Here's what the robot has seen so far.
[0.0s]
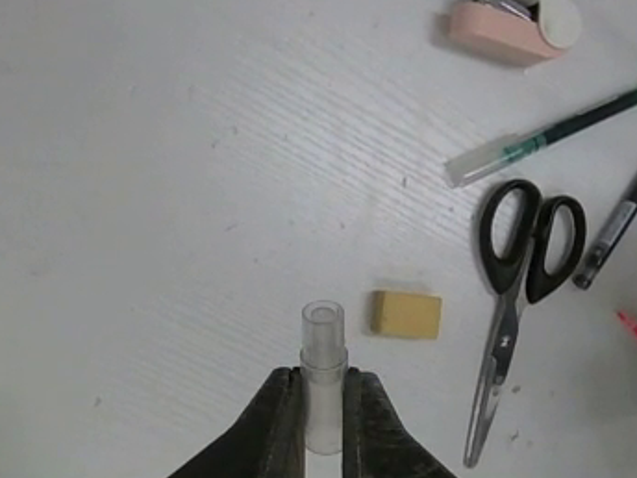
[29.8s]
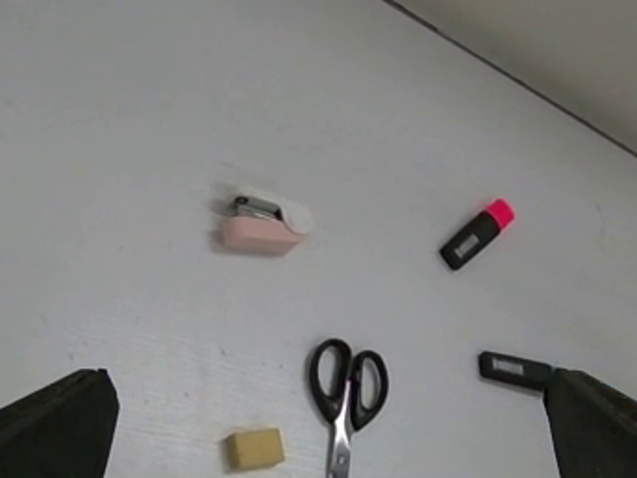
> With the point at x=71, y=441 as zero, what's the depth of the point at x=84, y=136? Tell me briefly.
Just about 36.5 centimetres.
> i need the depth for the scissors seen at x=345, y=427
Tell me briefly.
Approximately 49.7 centimetres.
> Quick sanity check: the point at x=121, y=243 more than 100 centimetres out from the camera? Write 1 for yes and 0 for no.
0
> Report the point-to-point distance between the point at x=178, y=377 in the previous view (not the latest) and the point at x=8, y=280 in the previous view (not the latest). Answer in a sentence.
They're about 8.4 centimetres apart.
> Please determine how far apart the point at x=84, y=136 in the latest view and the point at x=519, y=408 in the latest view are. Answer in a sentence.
It comes to 40.2 centimetres.
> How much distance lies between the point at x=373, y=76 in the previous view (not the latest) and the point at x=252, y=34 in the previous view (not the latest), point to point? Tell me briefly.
6.2 centimetres or so.
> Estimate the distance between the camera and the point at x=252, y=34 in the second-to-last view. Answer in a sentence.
The point at x=252, y=34 in the second-to-last view sits about 34.8 centimetres away.
